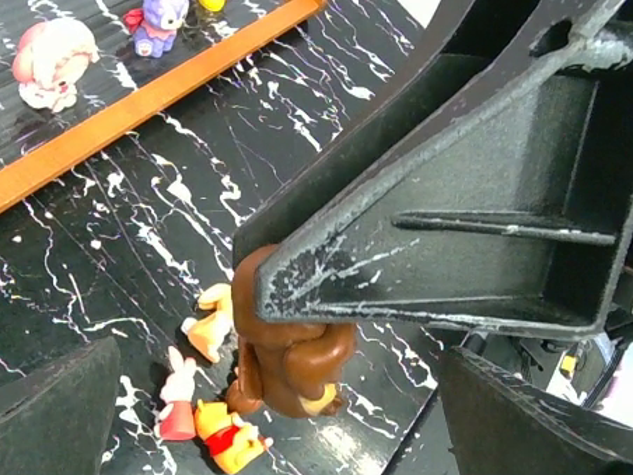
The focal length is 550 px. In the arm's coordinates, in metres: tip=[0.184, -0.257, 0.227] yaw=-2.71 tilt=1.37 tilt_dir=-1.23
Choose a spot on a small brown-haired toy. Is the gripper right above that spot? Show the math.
Small brown-haired toy: at (290, 360)
Spot straight below the gripper: (280, 359)
Error right in the image ≈ -0.005 m
Error up in the image ≈ -0.006 m
Image right, in the arm's axes = (cos(yaw), sin(yaw)) = (cos(-2.71), sin(-2.71)) = (-0.908, -0.418)
Image up, in the arm's axes = (-sin(yaw), cos(yaw)) = (0.418, -0.908)
Move = error right × image right + error up × image up = -0.005 × (-0.908, -0.418) + (-0.006) × (0.418, -0.908) = (0.002, 0.008) m
New position = tip + move = (0.184, -0.257) + (0.002, 0.008) = (0.186, -0.249) m
Distance to move = √(0.002² + 0.008²) = 0.008 m
Lined up (within 0.02 m)? 0.008 < 0.02, so yes
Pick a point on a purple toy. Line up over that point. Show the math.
Purple toy: at (153, 24)
Spot straight below the gripper: (280, 359)
Error right in the image ≈ -0.041 m
Error up in the image ≈ 0.308 m
Image right, in the arm's axes = (cos(yaw), sin(yaw)) = (cos(-2.71), sin(-2.71)) = (-0.908, -0.418)
Image up, in the arm's axes = (-sin(yaw), cos(yaw)) = (0.418, -0.908)
Move = error right × image right + error up × image up = -0.041 × (-0.908, -0.418) + 0.308 × (0.418, -0.908) = (0.166, -0.263) m
New position = tip + move = (0.184, -0.257) + (0.166, -0.263) = (0.350, -0.520) m
Distance to move = √(0.166² + (-0.263)²) = 0.311 m
Lined up before the move (within 0.02 m)? 0.311 ≥ 0.02, so no
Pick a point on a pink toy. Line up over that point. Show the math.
Pink toy: at (56, 51)
Spot straight below the gripper: (280, 359)
Error right in the image ≈ -0.094 m
Error up in the image ≈ 0.228 m
Image right, in the arm's axes = (cos(yaw), sin(yaw)) = (cos(-2.71), sin(-2.71)) = (-0.908, -0.418)
Image up, in the arm's axes = (-sin(yaw), cos(yaw)) = (0.418, -0.908)
Move = error right × image right + error up × image up = -0.094 × (-0.908, -0.418) + 0.228 × (0.418, -0.908) = (0.181, -0.168) m
New position = tip + move = (0.184, -0.257) + (0.181, -0.168) = (0.365, -0.425) m
Distance to move = √(0.181² + (-0.168)²) = 0.247 m
Lined up before the move (within 0.02 m)? 0.247 ≥ 0.02, so no
